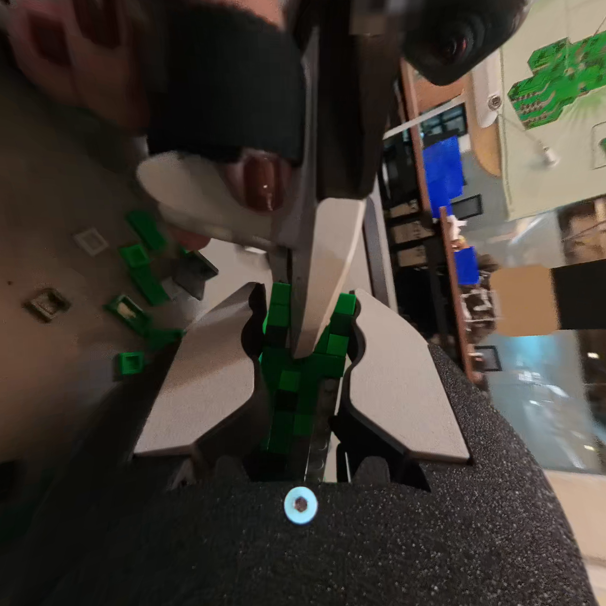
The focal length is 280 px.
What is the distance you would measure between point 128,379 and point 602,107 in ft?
1.482

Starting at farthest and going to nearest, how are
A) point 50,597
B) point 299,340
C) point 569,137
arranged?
point 569,137
point 299,340
point 50,597

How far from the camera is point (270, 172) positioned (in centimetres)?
7.5

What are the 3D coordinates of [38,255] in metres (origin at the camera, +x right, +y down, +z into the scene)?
(-0.081, -0.015, 0.087)

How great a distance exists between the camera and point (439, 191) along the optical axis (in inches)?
62.31

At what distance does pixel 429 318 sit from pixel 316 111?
1667mm

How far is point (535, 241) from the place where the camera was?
3.104m

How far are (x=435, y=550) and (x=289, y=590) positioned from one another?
0.076 feet

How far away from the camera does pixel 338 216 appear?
78 millimetres

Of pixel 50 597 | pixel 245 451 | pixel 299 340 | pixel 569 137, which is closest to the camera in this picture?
pixel 50 597

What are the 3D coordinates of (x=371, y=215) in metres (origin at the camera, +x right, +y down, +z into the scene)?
(0.120, -0.152, 0.491)

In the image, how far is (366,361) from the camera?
84 millimetres

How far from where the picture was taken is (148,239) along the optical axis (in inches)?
4.60

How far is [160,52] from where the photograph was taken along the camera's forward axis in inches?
2.79

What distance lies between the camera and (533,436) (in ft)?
10.305

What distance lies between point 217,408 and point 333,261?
0.051 metres

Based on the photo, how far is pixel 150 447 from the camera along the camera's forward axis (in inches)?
2.40

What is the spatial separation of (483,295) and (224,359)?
170.3cm

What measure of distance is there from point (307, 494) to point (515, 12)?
176 mm

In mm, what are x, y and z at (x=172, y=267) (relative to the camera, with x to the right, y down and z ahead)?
(-59, -16, 128)

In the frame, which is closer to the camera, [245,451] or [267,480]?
[245,451]

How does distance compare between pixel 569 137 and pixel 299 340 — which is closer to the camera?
pixel 299 340

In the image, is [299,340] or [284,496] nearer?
[284,496]
